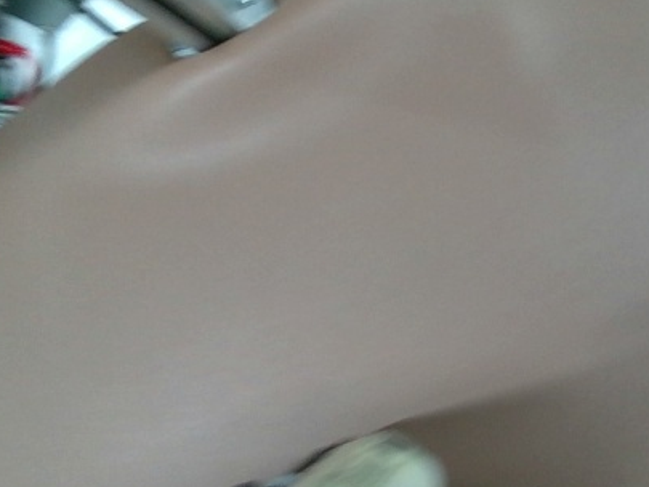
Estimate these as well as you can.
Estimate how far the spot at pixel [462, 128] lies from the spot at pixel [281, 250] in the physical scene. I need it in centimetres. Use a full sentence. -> The direct distance between the spot at pixel [281, 250] and the spot at pixel [462, 128] works out to 13.9 cm.
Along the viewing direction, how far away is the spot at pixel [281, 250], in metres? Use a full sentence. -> The spot at pixel [281, 250] has a depth from the camera of 0.412 m.
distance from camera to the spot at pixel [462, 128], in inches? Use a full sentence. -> In camera coordinates, the spot at pixel [462, 128] has a depth of 14.7 in.
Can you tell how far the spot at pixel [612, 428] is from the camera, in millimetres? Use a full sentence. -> In this image, the depth of the spot at pixel [612, 428] is roughly 331 mm.
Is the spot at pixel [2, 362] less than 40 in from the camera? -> Yes
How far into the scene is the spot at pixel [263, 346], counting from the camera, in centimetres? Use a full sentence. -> The spot at pixel [263, 346] is at a depth of 41.3 cm.
